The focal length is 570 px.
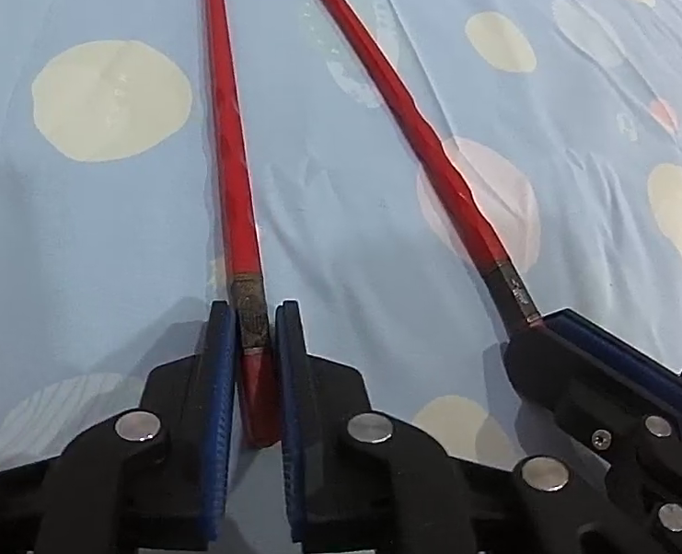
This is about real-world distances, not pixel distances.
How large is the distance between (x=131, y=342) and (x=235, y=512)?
0.145 feet

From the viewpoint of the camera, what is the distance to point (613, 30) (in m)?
0.25

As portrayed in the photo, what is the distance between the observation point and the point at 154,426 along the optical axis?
3.10 inches

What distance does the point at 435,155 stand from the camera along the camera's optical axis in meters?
0.17

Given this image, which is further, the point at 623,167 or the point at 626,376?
the point at 623,167

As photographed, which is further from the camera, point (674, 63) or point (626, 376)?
point (674, 63)

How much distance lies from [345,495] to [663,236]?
178mm

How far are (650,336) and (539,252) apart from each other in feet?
0.17

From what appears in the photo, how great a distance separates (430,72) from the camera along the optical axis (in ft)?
0.62

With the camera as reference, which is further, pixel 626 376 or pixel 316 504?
pixel 626 376

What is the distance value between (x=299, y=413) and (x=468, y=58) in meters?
0.16

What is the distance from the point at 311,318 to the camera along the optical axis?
13.6 cm

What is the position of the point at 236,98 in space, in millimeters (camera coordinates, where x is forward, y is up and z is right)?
(155, 51, -30)

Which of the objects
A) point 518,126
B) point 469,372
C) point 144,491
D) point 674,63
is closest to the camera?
point 144,491

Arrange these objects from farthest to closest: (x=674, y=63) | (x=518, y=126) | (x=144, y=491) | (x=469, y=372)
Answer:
(x=674, y=63) > (x=518, y=126) > (x=469, y=372) > (x=144, y=491)

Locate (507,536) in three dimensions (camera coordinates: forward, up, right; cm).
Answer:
(7.4, -3.8, 2.5)

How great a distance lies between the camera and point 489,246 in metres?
0.16

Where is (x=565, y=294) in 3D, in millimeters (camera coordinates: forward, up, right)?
(167, -8, 70)

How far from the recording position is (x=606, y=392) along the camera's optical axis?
12.5cm

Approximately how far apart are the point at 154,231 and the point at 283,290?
35 millimetres

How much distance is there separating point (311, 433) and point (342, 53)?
0.446 ft

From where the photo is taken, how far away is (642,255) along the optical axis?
7.37 inches

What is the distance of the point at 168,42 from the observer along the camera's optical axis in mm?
158
